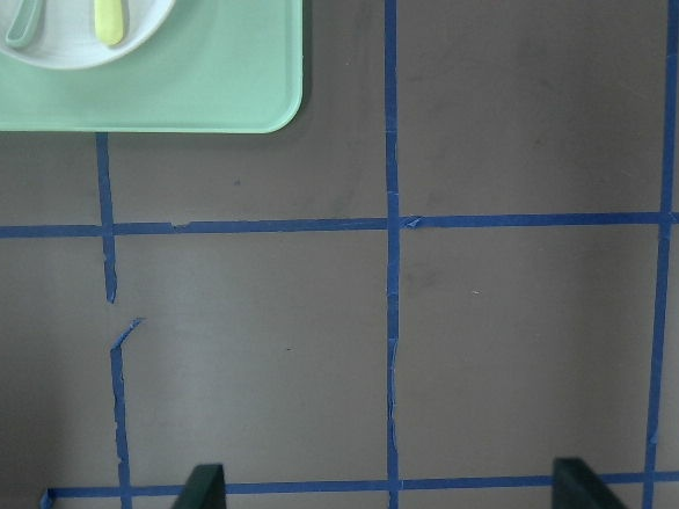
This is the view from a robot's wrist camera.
* **pre-approach end effector alignment for the plate located at <66, 43>:** 24.2 cm left, 22.1 cm up
